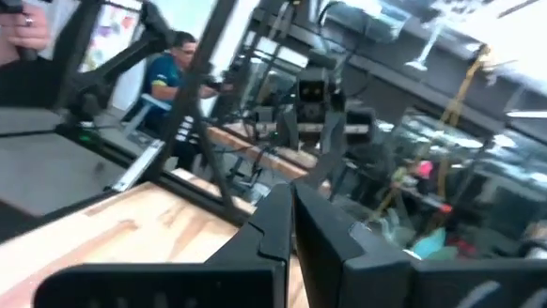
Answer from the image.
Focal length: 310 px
| distance camera to the person at (173, 66) | 216 cm |
| farther target (point (121, 184), point (129, 146)) | Point (129, 146) |
| point (69, 62) range from camera | 315 cm |
| range to point (7, 79) | 266 cm |
| straight-line distance the person at (173, 66) to point (379, 33) | 267 cm |
| point (196, 233) distance from viewpoint | 63 cm |
| point (129, 146) → point (69, 62) length | 307 cm |
